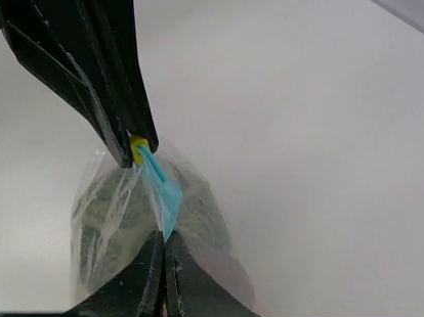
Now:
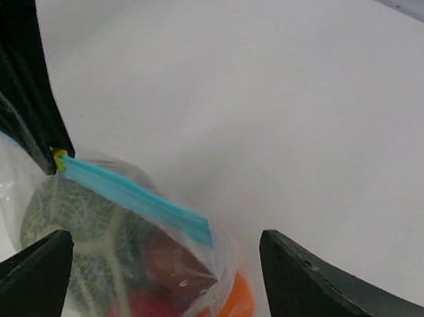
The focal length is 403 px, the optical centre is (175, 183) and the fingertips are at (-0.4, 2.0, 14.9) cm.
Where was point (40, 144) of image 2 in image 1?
[116, 128]
